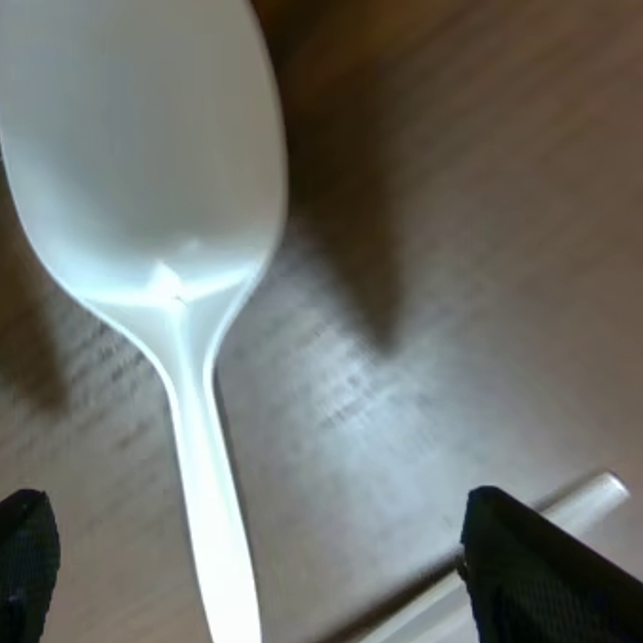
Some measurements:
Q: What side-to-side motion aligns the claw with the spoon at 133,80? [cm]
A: left: 1.4
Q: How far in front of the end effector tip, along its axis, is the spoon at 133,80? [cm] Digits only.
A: 0.7
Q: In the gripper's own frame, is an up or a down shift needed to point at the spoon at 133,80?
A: up
